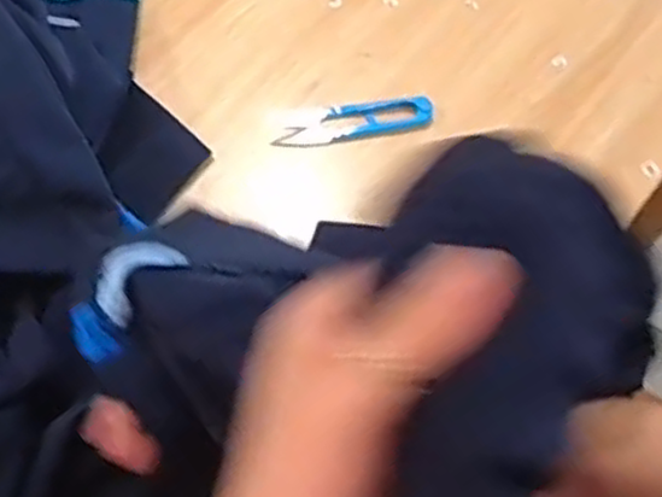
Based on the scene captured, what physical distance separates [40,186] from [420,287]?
1.185 feet

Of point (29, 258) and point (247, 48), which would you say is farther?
point (247, 48)

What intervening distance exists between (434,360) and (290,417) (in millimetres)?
44

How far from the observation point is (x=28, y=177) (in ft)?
1.73

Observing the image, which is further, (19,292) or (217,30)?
(217,30)

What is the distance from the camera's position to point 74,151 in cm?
54.5

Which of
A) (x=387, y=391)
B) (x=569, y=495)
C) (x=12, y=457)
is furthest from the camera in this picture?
(x=12, y=457)

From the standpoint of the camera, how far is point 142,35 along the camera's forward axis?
671mm

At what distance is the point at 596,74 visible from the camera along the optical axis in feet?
2.19

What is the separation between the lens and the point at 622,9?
0.69 meters

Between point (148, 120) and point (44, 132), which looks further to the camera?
point (148, 120)

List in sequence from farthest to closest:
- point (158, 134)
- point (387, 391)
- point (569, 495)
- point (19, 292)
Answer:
point (158, 134)
point (19, 292)
point (569, 495)
point (387, 391)

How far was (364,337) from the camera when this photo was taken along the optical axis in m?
0.24

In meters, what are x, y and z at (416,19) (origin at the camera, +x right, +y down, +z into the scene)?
(0.068, -0.182, 0.691)

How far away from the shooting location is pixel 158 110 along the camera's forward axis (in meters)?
0.64

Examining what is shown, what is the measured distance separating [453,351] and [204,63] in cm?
48.6

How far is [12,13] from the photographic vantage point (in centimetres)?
56.1

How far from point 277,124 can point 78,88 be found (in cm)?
14.6

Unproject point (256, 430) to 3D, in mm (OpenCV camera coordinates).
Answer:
(-21, 52, 248)

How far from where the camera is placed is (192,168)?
0.62 metres

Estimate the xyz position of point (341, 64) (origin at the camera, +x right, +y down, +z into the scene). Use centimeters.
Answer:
(0.8, -14.3, 67.4)

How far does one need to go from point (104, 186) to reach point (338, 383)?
0.36 meters

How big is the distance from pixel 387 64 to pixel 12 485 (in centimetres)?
40.5
